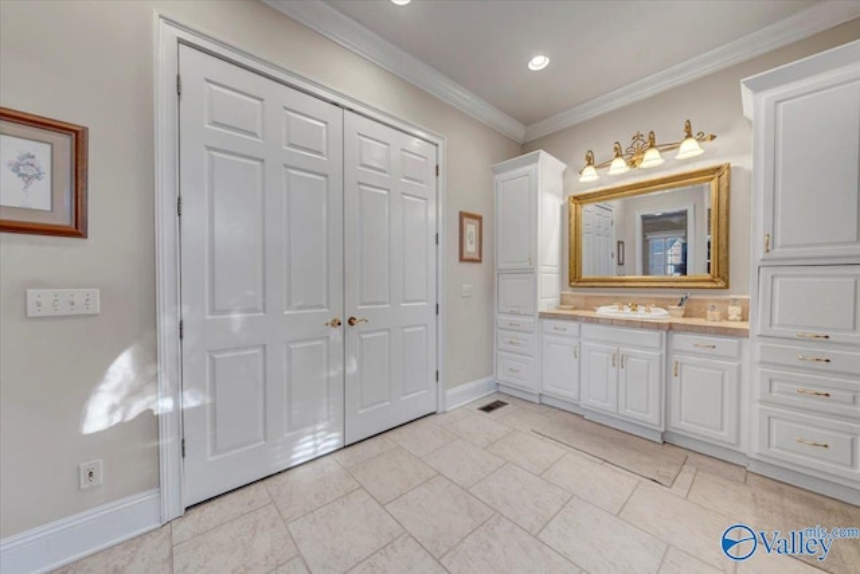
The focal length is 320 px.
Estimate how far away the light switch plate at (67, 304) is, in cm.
135.1
